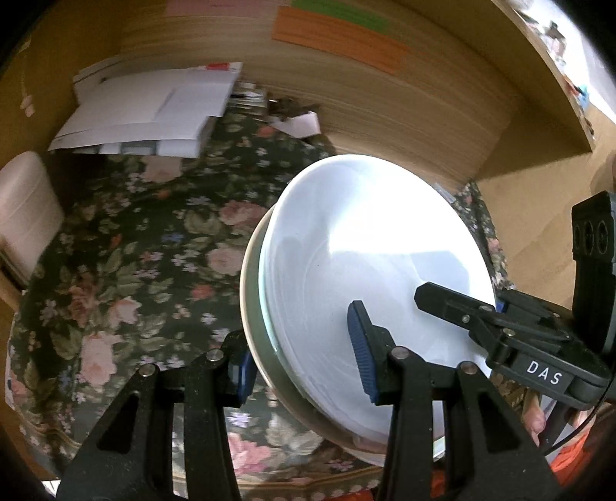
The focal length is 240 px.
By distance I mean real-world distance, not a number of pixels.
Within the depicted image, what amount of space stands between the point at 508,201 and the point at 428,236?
0.423 m

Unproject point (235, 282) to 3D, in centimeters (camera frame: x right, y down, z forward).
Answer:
(-6.9, 3.2, 21.6)

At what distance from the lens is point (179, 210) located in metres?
0.249

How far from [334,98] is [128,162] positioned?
321 millimetres

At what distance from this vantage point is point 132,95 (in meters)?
0.167

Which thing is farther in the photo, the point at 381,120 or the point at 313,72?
the point at 381,120

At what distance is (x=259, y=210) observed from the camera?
0.288 meters

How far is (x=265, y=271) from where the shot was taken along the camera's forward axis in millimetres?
75

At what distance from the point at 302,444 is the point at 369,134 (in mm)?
457

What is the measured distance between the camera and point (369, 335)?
8.8cm

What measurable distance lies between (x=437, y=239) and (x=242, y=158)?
231mm

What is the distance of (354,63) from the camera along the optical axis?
283 millimetres

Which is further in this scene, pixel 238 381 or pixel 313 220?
pixel 313 220

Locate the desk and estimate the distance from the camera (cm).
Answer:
(135, 251), 20.2 cm

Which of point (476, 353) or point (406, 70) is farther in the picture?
point (406, 70)

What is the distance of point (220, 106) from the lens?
18.3 centimetres

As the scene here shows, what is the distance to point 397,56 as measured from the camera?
10.56 inches

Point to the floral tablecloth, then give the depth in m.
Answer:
[135, 269], 0.190 m

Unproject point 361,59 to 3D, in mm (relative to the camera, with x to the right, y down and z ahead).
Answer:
(85, -297, 278)
